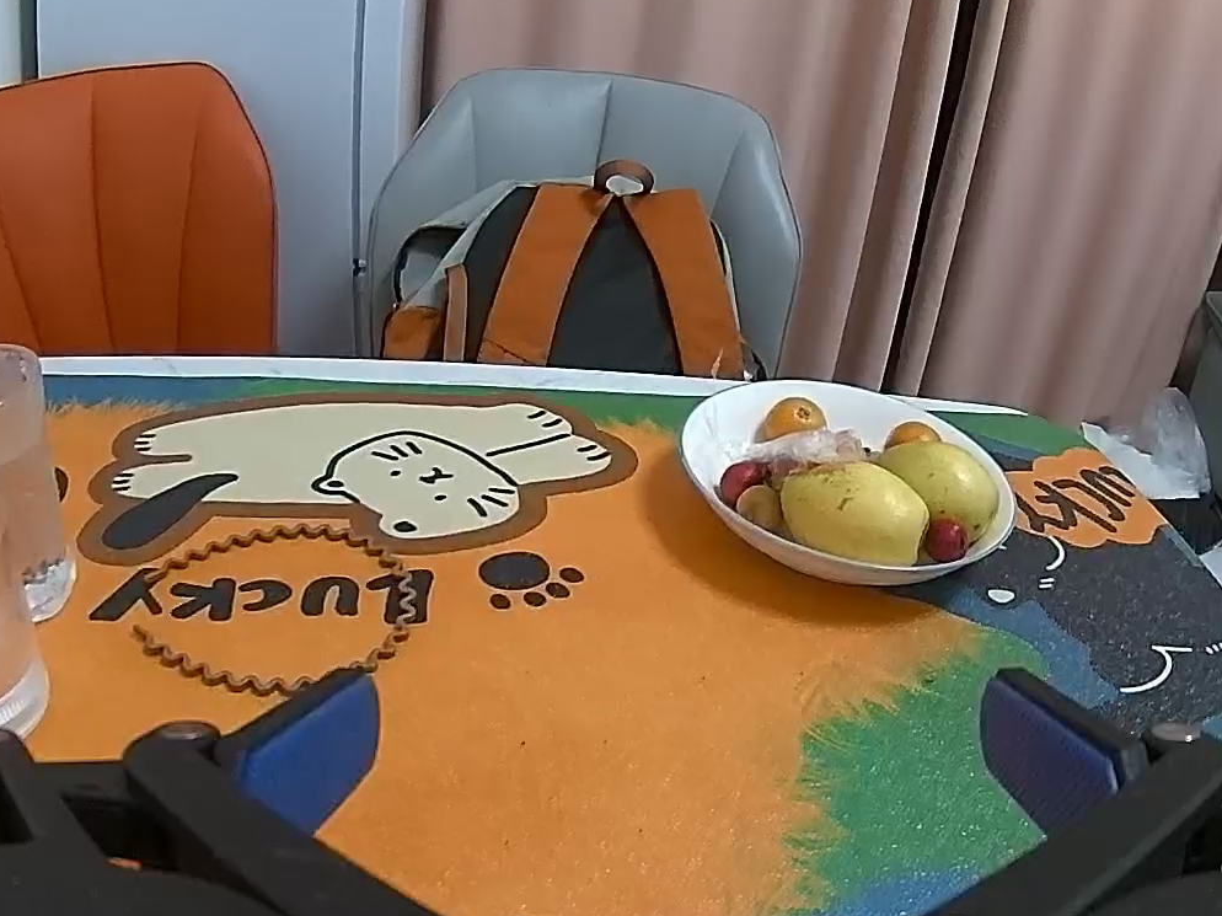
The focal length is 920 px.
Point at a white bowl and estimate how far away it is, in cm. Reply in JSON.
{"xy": [874, 572], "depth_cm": 46.0}
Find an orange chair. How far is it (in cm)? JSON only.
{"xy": [98, 212], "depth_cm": 93.9}
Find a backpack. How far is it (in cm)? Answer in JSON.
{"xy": [572, 279], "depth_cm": 88.6}
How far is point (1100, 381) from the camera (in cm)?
206.6
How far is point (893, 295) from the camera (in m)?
1.816
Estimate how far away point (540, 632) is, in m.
0.436
